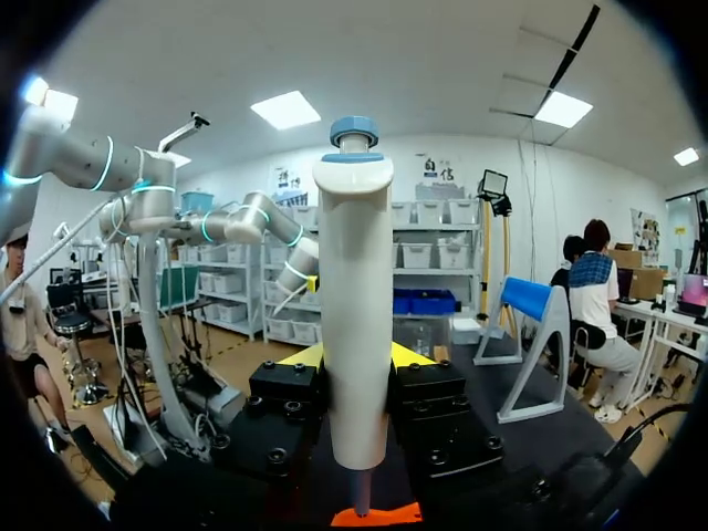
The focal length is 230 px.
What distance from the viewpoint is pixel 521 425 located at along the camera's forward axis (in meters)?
0.28

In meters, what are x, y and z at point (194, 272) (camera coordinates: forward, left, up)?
(1.273, 1.094, -0.089)

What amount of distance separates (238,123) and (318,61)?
4.570ft

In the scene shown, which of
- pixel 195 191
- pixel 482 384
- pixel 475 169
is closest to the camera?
pixel 482 384

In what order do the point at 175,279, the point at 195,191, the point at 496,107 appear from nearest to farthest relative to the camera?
the point at 175,279, the point at 496,107, the point at 195,191

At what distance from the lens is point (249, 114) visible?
6.812ft

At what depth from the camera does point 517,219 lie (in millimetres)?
2325

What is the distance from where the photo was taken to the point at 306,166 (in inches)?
118.39

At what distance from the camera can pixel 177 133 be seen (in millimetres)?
612

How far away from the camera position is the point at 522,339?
2217 millimetres

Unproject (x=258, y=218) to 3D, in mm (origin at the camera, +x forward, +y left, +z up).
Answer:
(752, 349, 142)

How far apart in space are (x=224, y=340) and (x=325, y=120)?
2.97 m

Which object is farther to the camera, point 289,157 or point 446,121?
point 289,157

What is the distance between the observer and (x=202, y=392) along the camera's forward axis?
2.960 ft

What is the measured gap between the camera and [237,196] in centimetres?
332.6

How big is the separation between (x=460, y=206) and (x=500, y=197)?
0.41m

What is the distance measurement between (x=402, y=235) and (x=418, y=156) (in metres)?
1.03

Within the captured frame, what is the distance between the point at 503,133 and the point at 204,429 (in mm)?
3877

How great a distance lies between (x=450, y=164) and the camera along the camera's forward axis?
2.53m

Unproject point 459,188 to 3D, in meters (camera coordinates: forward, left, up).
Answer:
(2.498, -1.192, 0.837)

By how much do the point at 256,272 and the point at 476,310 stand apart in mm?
2649

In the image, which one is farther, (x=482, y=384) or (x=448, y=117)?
(x=448, y=117)

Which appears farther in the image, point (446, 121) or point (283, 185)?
point (283, 185)
